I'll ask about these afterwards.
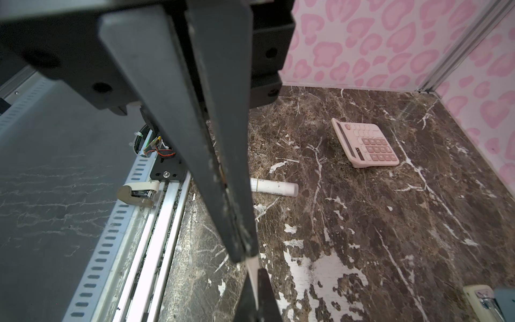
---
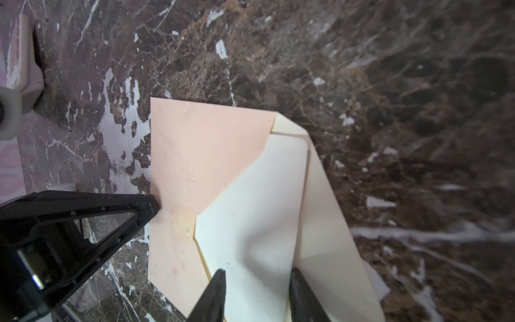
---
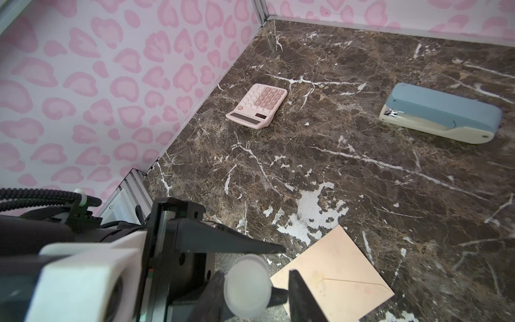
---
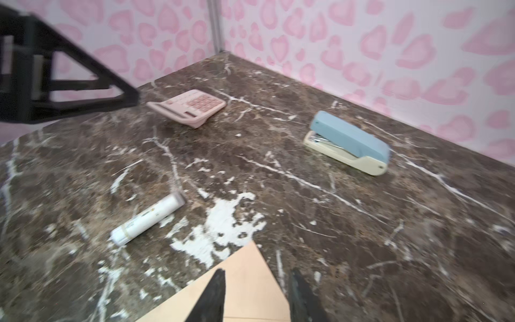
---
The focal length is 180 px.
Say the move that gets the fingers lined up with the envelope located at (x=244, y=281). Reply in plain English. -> That's 1.2 centimeters to the left and 14.4 centimeters down.
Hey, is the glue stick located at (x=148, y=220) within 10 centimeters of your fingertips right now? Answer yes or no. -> no
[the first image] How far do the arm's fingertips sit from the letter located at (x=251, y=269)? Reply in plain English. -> Estimated at 1.2 centimeters.
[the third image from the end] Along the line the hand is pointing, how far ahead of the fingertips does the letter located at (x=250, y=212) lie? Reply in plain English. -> 2.0 centimeters along the approach axis.
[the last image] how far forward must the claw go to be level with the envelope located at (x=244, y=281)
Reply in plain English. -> Something like 8.0 centimeters.
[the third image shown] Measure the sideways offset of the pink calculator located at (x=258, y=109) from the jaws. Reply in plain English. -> 1.1 centimeters to the right, roughly.
